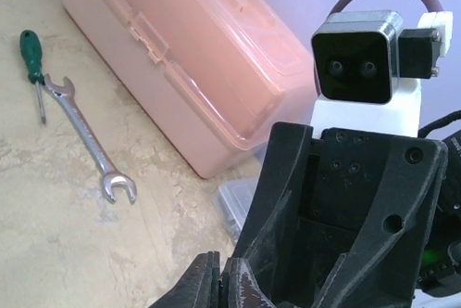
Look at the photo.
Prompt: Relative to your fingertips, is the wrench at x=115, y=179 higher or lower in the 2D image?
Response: higher

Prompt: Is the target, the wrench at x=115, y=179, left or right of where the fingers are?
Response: left

